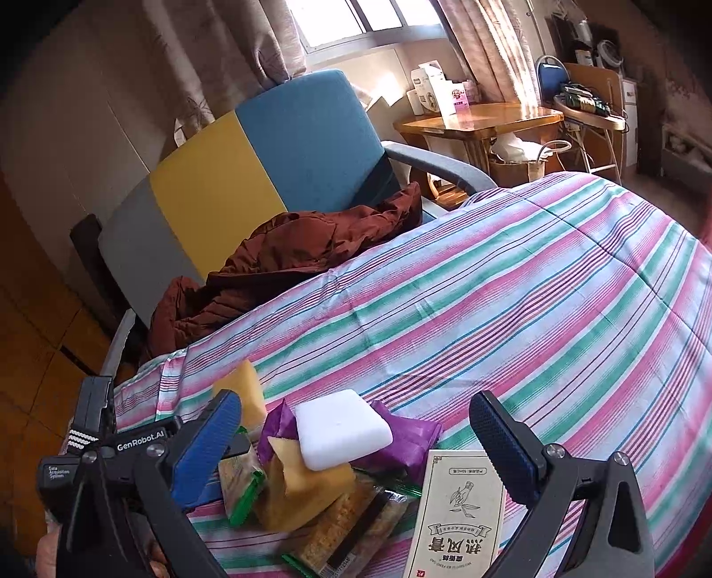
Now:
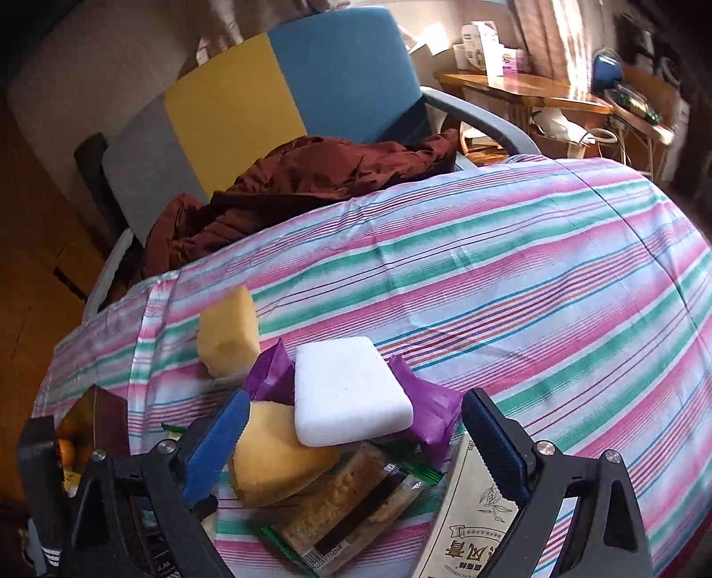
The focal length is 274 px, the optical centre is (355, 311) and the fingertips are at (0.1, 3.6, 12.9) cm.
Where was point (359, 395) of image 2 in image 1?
[349, 426]
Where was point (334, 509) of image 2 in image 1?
[339, 529]
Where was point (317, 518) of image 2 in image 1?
[326, 539]
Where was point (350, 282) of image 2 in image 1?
[334, 346]
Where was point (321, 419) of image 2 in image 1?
[321, 448]
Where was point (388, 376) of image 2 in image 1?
[371, 412]
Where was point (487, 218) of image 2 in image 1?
[446, 267]
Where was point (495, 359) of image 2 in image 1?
[462, 389]
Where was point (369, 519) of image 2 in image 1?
[367, 533]
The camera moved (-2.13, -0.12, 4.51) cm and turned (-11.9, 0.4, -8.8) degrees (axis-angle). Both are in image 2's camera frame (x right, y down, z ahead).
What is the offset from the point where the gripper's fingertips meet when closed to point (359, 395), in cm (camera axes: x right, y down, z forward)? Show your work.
Match in image 1: (349, 426)
Lens distortion: too large to triangulate
Depth ≈ 12.9 cm
Right of the camera = (x - centre x) × depth / focal length = (359 - 355) × 12.9 / 274 = 0.2 cm
Down from the camera = (y - centre y) × depth / focal length = (395 - 311) × 12.9 / 274 = 4.0 cm
Offset = (right, down, depth) - fingertips = (0.2, 4.0, 12.9) - (0.1, 3.6, 12.9) = (0.1, 0.4, 0.0) cm
Would closing now pinch that exact spot? yes
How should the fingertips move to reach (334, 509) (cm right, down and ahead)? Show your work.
Match in image 1: (339, 529)
Lens distortion: too large to triangulate
Depth ≈ 13.4 cm
Right of the camera ≈ -1.3 cm
Down from the camera ≈ 12.1 cm
Offset = (right, down, depth) - fingertips = (-1.3, 12.1, 13.4) - (0.1, 3.6, 12.9) = (-1.4, 8.5, 0.5) cm
Would closing now pinch that exact spot? no
